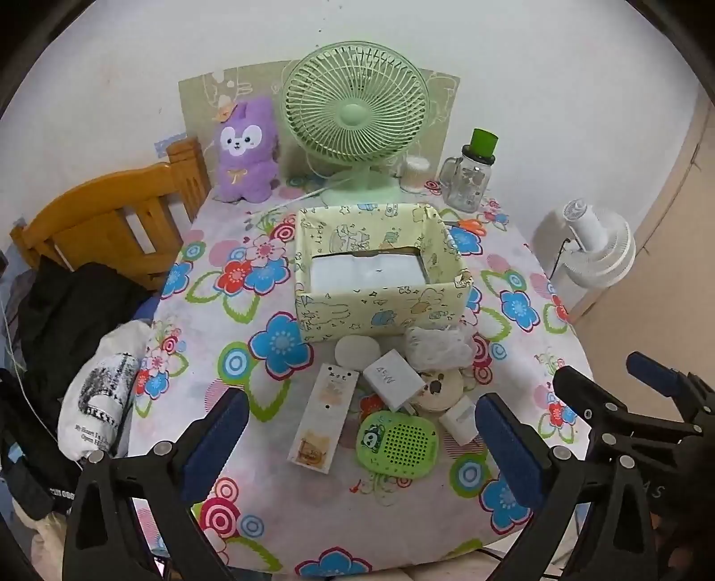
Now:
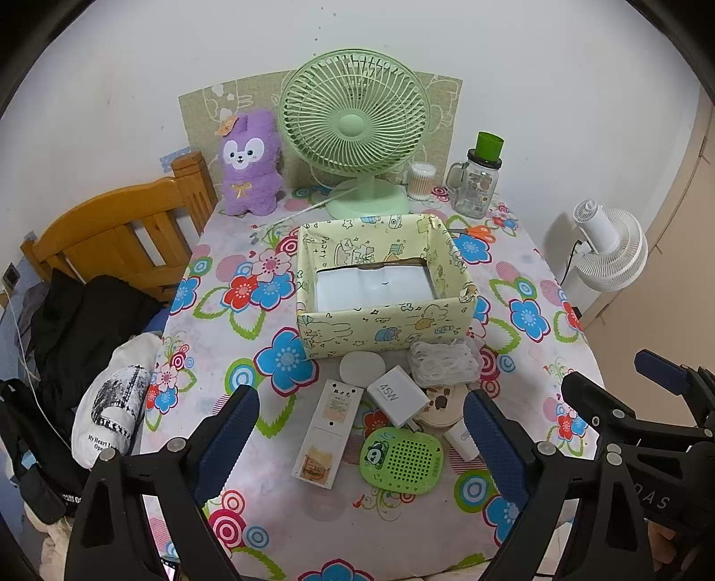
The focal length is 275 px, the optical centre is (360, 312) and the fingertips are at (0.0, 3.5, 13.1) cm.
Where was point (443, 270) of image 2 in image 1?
[437, 258]
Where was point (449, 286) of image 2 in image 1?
[443, 273]
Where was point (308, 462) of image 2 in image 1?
[304, 446]
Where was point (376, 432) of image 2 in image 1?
[371, 416]
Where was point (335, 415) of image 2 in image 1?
[331, 398]
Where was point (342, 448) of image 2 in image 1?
[338, 431]
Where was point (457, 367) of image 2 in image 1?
[451, 352]
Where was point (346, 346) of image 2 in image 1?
[342, 329]
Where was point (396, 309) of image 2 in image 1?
[394, 292]
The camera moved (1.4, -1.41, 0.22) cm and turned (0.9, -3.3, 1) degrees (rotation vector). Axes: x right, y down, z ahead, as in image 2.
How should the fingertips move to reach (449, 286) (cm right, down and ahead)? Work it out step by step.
Same point in image 1: (443, 273)
Lens distortion: small
Without the rotation = (443, 273) rotated by (-0.9, 3.3, -1) degrees = (460, 275)
Parallax in x = 460 - 449 = 11 px
Pixels from centre = 460 - 360 = 100 px
Depth = (focal length · move right - pixels from centre · move ahead) / parallax = (275 · 1.4 - 100 · 0.22) / 11 = (385 - 22) / 11 = 363 / 11 = 33.0 cm
Right of the camera ≈ 11.2 cm
Down from the camera ≈ -3.2 cm
From the fingertips = (right, down, depth) - fingertips = (11.2, -3.2, 33.0) - (0.0, 3.5, 13.1) = (11.2, -6.7, 19.9) cm
Between the fingers? no
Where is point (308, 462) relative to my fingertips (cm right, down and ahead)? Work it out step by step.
Same point in image 1: (304, 446)
Lens distortion: too large to triangulate
Estimated depth ≈ 24.9 cm
Right of the camera ≈ -5.3 cm
Down from the camera ≈ 15.5 cm
From the fingertips = (right, down, depth) - fingertips = (-5.3, 15.5, 24.9) - (0.0, 3.5, 13.1) = (-5.3, 12.0, 11.8) cm
Between the fingers? no
